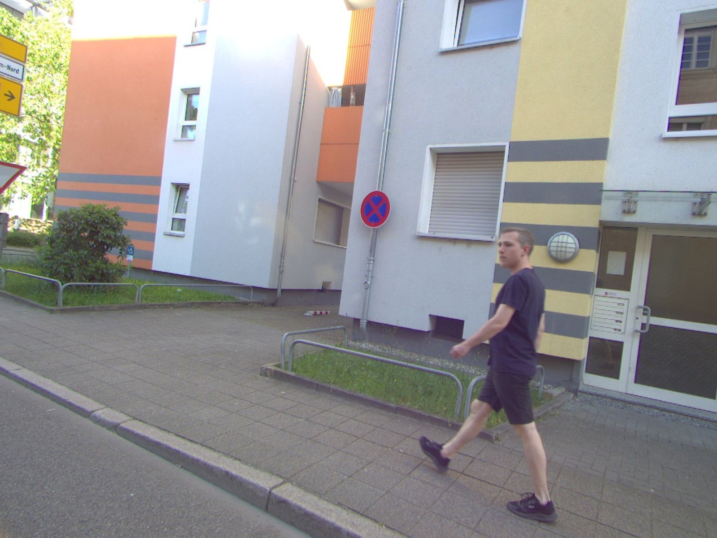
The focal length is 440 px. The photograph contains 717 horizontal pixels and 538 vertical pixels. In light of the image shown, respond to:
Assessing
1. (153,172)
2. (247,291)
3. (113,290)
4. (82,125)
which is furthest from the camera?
(82,125)

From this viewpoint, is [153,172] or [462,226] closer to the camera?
[462,226]

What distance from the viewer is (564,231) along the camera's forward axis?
18.9 ft

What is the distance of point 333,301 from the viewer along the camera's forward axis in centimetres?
1542

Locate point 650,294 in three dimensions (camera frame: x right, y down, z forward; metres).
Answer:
(3.79, 0.31, 5.56)

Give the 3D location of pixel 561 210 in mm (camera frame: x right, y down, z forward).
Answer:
(2703, -755, 5798)

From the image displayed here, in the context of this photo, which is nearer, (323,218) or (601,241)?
(601,241)

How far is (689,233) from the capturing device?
538 cm

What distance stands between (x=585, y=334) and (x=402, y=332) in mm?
2697

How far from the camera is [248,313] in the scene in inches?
422

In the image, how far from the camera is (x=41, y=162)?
37263mm

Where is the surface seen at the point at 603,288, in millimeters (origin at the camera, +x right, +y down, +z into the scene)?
(3340, 259, 5876)

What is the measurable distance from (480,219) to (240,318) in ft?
18.4

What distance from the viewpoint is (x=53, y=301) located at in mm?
8581

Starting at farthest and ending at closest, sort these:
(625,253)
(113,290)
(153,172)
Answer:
(153,172)
(113,290)
(625,253)

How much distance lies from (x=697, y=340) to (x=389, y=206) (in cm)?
446

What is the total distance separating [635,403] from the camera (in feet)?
17.3

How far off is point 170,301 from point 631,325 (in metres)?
8.98

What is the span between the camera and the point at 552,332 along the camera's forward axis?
2963 mm

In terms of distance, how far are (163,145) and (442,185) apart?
1052cm

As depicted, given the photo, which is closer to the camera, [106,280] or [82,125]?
[106,280]

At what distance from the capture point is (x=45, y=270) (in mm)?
11328

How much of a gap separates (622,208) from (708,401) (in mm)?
2480
